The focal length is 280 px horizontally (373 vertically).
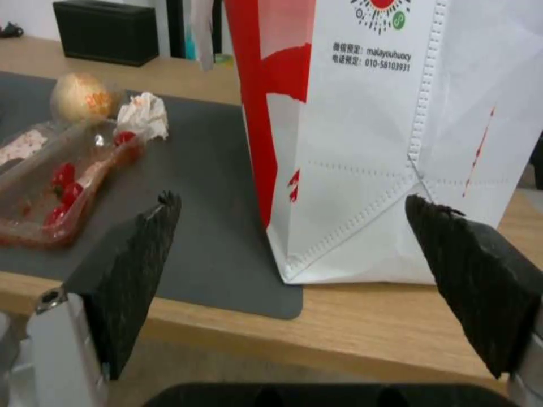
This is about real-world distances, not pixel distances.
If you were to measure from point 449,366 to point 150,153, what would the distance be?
430 mm

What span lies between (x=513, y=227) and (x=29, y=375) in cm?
49.1

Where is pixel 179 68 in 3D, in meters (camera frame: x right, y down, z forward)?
(-0.251, -0.275, 0.743)

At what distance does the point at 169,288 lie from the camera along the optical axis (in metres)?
0.261

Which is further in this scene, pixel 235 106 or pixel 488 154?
pixel 235 106

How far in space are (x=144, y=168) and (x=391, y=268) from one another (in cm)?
34.5

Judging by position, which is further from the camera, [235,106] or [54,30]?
[54,30]

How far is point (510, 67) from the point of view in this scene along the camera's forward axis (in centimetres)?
19.9

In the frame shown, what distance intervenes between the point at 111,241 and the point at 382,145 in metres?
0.194

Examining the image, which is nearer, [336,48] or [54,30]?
[336,48]

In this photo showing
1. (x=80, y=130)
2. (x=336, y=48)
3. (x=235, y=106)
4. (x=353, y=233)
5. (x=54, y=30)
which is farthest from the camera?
(x=54, y=30)

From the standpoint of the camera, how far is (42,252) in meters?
0.282

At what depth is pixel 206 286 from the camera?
266 millimetres

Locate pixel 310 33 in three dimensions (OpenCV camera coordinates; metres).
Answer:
(0.028, -0.091, 0.196)

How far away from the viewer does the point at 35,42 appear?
30.83 inches

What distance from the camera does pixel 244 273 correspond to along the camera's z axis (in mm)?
279

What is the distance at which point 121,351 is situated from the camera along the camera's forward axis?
8.1 cm

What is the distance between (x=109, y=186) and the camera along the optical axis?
1.195 ft

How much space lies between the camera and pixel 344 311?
25.7cm

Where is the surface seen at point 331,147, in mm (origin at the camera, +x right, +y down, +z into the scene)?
(47, -34, 220)

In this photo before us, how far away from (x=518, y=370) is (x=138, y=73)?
2.547 feet

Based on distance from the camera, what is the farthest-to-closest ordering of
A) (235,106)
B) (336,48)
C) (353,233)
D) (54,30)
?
(54,30)
(235,106)
(353,233)
(336,48)

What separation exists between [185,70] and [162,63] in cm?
8.4
